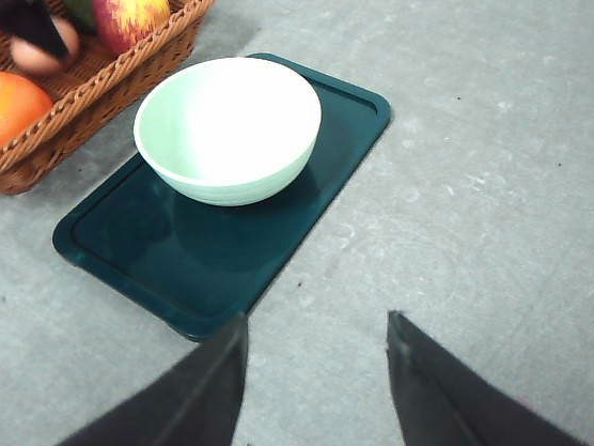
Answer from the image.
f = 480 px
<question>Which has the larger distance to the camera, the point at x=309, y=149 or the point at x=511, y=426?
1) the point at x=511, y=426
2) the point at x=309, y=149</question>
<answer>2) the point at x=309, y=149</answer>
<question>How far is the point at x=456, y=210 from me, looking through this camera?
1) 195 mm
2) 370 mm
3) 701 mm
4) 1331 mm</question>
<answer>2) 370 mm</answer>
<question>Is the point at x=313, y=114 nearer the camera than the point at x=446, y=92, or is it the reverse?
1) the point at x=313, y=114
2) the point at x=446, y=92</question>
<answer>1) the point at x=313, y=114</answer>
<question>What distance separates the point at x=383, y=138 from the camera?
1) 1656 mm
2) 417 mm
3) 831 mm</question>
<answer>2) 417 mm</answer>
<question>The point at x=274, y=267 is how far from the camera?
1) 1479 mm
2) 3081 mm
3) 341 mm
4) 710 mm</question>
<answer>3) 341 mm</answer>
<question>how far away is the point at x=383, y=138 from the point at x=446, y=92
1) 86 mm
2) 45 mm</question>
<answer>1) 86 mm</answer>
